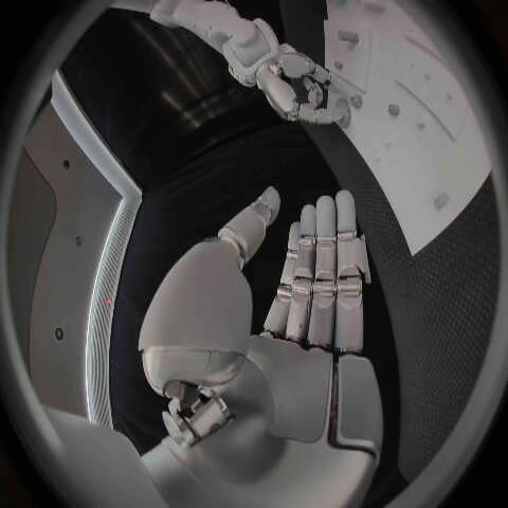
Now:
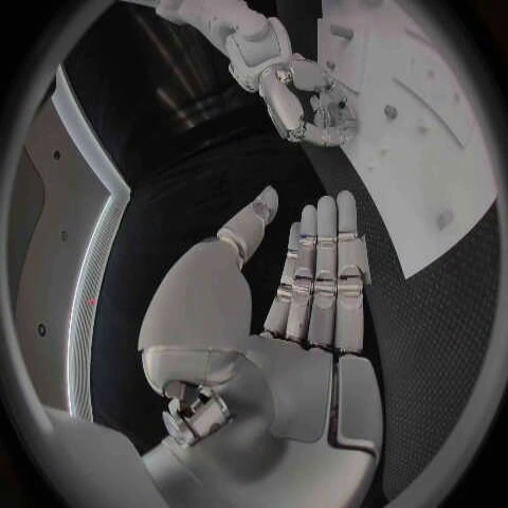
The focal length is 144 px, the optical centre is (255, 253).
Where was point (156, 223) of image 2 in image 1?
[168, 221]
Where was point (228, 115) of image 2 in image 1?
[233, 113]
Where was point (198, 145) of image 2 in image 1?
[206, 144]
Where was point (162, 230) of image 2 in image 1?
[175, 226]
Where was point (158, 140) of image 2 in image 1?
[166, 142]
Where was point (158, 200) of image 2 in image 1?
[169, 199]
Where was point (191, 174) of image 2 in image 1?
[200, 172]
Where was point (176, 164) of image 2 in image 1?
[185, 164]
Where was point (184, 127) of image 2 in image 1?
[190, 127]
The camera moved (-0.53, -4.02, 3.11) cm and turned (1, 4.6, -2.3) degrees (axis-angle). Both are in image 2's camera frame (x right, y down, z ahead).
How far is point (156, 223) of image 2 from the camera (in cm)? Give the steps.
In image 1: (168, 221)
Lens distortion: too large to triangulate
Depth by eye ≈ 104.8 cm
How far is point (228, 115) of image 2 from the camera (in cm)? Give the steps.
In image 1: (233, 113)
Lens distortion: too large to triangulate
Depth by eye ≈ 104.7 cm
